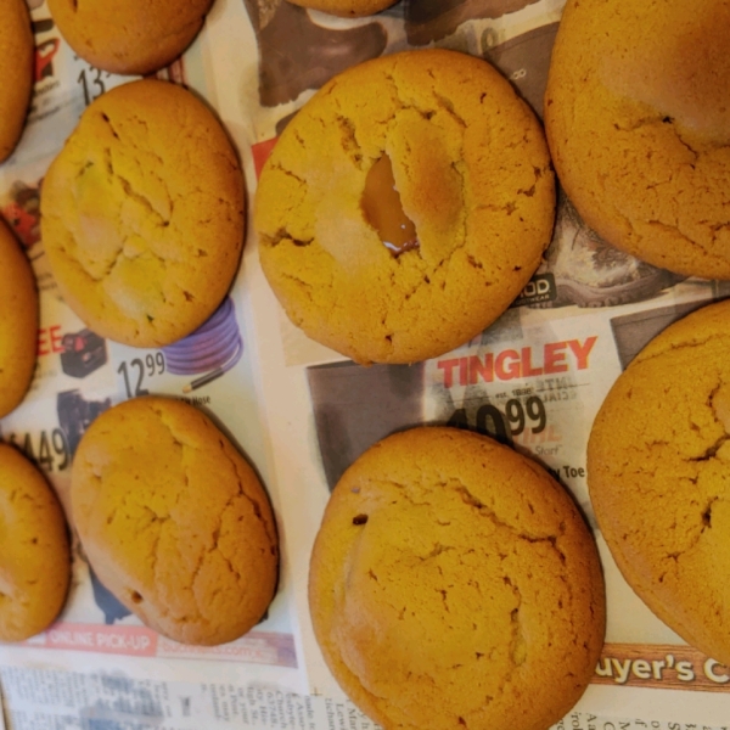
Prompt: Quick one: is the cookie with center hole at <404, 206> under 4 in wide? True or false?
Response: true

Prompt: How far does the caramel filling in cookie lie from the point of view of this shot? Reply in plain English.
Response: The depth of the caramel filling in cookie is 10.1 in.

